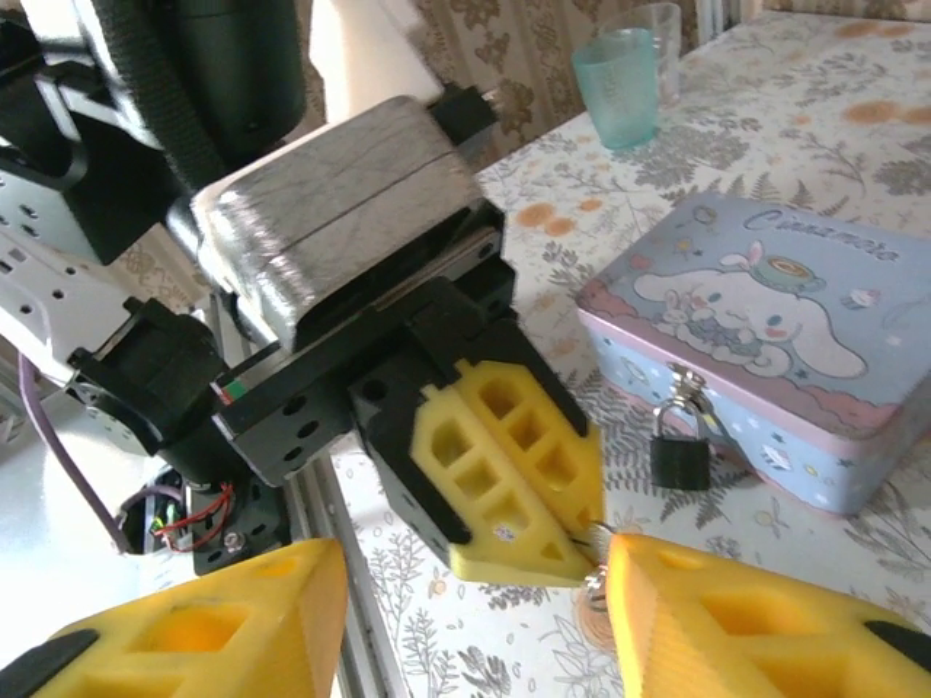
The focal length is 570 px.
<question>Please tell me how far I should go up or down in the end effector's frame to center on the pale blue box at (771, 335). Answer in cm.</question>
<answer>Down 3.9 centimetres</answer>
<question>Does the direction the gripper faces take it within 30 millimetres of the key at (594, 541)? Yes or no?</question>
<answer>No</answer>
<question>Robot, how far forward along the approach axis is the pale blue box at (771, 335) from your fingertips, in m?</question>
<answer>0.183 metres</answer>
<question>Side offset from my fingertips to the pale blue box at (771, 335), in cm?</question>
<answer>Right 14.8 centimetres</answer>
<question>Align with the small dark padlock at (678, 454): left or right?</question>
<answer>Right</answer>
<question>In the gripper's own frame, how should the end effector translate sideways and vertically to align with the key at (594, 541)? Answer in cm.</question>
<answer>Right 3.1 centimetres and down 3.3 centimetres</answer>
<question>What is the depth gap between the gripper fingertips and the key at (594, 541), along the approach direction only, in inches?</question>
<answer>1.6 inches</answer>
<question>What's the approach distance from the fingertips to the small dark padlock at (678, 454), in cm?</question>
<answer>18.2 centimetres</answer>
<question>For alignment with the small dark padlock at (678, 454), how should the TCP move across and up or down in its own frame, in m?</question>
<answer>Right 0.113 metres and down 0.109 metres</answer>
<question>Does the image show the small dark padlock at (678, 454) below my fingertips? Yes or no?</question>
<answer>No</answer>
